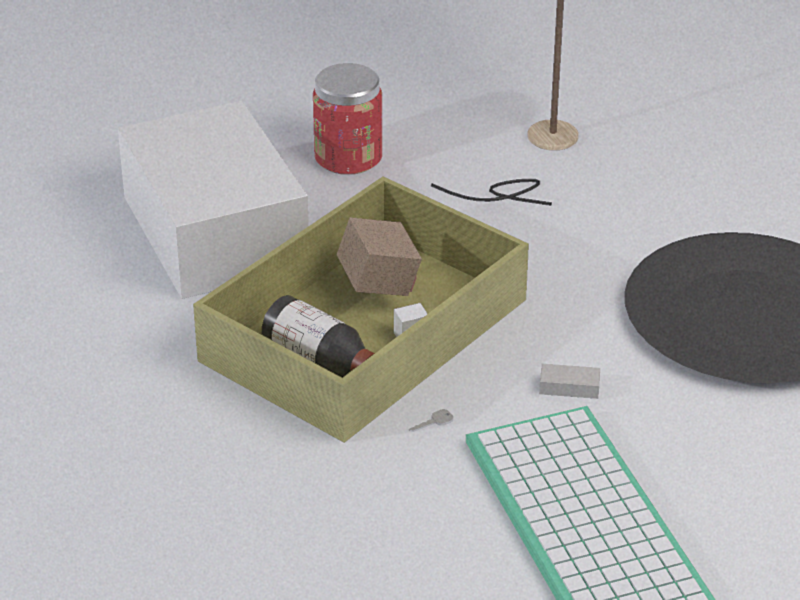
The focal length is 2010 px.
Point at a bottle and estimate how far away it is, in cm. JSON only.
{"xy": [314, 335], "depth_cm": 202.7}
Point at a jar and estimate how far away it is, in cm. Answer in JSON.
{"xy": [347, 118], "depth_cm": 229.8}
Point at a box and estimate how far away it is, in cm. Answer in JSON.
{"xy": [209, 193], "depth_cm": 215.1}
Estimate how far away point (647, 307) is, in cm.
213.1
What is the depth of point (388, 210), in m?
2.228
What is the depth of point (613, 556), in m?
1.832
